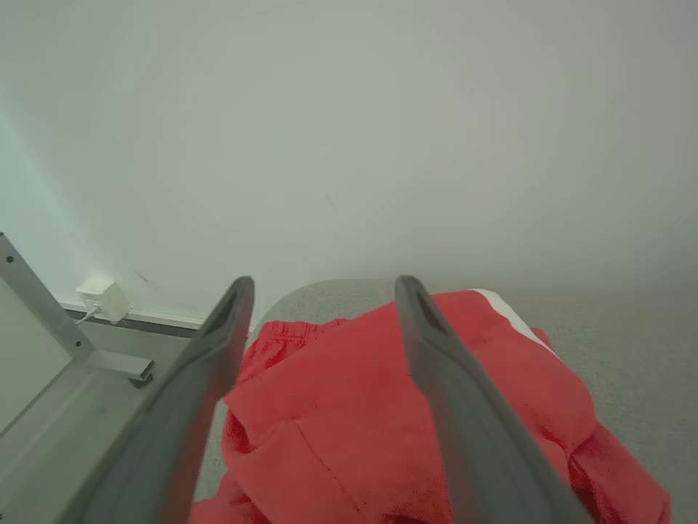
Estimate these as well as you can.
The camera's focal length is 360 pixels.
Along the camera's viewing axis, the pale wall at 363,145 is 46.1 cm out.
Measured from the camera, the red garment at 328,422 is 16.9 cm away.
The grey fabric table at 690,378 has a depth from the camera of 25.2 cm.
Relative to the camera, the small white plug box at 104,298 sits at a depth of 76.7 cm.
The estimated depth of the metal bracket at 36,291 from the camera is 63.7 cm.
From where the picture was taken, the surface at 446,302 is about 26.7 cm away.
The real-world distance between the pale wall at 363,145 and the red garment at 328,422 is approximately 36.9 cm.
